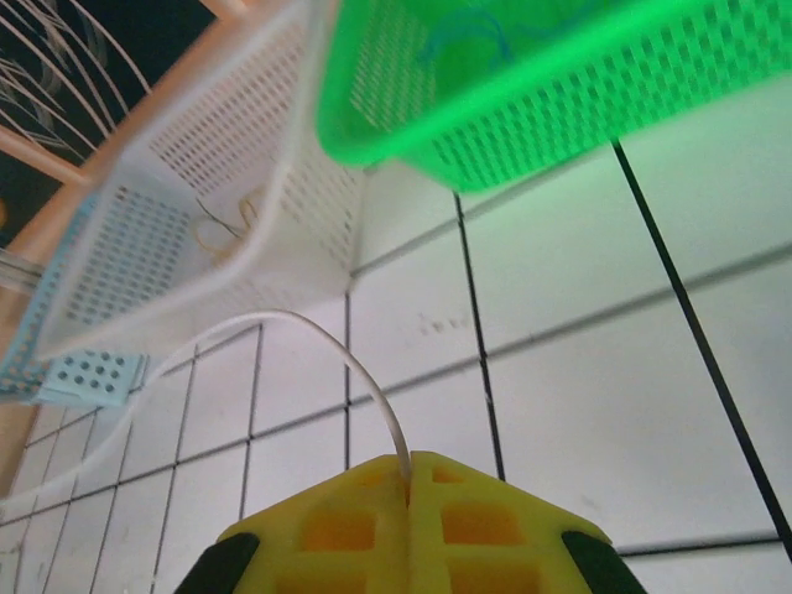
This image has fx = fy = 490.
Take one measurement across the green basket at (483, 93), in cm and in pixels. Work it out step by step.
Physical size ≈ 21.1 cm
Opposite edges: (322, 95), (723, 95)
Size in pixels = 723 - 322 = 401 px
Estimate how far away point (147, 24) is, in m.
0.493
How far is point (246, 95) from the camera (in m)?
0.462
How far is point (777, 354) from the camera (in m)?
0.183
